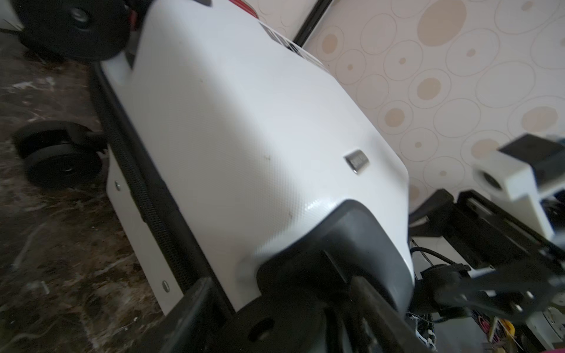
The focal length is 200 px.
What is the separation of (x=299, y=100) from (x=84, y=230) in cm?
25.8

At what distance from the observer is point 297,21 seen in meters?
0.692

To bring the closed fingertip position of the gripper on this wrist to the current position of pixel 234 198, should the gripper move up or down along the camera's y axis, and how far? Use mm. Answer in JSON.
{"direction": "up", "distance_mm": 38}

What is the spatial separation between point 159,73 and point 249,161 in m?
0.089

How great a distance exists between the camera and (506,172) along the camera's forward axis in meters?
0.168

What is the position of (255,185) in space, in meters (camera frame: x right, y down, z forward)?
(-0.013, 0.005, 0.104)

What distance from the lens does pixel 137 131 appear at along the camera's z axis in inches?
5.93

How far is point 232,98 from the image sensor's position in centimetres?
11.2

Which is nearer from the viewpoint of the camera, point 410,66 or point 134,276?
point 134,276

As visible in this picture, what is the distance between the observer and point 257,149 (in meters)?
0.104

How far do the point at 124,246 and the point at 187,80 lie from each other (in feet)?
0.676

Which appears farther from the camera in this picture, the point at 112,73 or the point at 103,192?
the point at 103,192

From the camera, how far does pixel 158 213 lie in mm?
140

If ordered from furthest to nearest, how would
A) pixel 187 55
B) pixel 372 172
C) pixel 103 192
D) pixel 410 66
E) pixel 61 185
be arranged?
pixel 410 66, pixel 103 192, pixel 61 185, pixel 372 172, pixel 187 55

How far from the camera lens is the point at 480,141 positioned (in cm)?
56.7

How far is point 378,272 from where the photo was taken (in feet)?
0.338

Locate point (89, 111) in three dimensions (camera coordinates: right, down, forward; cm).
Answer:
(-27.5, -8.7, 28.4)

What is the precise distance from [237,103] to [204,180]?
0.047m

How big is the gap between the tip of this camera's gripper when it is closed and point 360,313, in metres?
0.036

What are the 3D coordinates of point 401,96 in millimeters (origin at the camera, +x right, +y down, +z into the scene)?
(392, -241, 641)

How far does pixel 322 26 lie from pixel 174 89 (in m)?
0.777

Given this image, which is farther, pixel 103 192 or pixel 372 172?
pixel 103 192

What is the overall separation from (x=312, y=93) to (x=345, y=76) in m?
0.627

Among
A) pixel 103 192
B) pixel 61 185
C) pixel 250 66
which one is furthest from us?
pixel 103 192

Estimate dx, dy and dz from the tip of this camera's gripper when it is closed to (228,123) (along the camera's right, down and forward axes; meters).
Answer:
(-0.029, -0.078, 0.014)

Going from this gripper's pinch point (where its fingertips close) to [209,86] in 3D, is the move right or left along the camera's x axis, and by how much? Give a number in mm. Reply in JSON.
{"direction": "left", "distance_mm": 41}

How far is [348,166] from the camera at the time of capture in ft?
0.474
